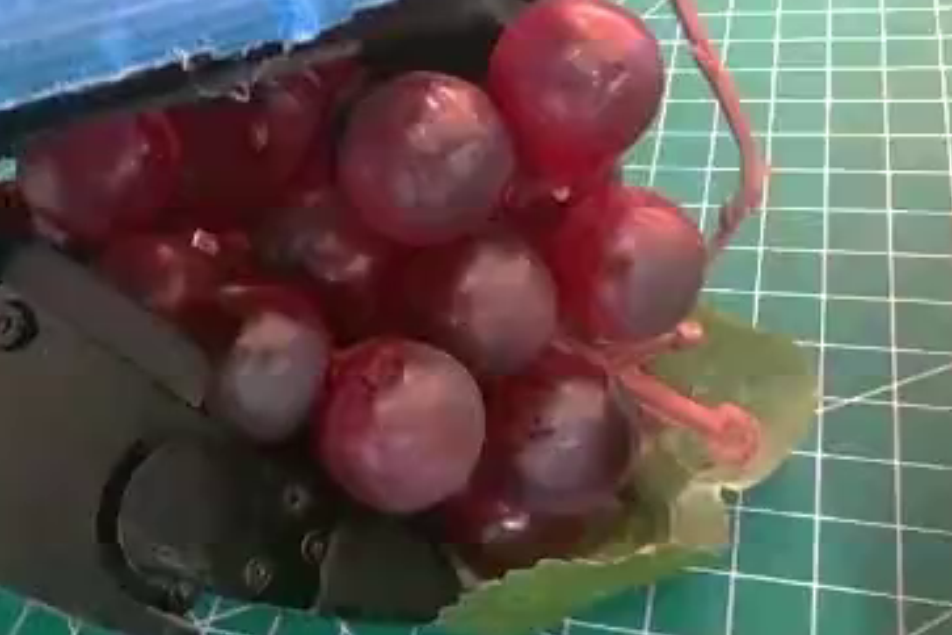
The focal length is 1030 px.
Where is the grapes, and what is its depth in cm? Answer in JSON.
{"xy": [444, 276], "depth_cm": 10.9}
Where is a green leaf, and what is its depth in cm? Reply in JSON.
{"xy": [680, 450], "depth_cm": 12.7}
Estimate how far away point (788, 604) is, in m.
0.123
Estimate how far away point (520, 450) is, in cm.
11.2
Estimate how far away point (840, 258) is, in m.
0.159
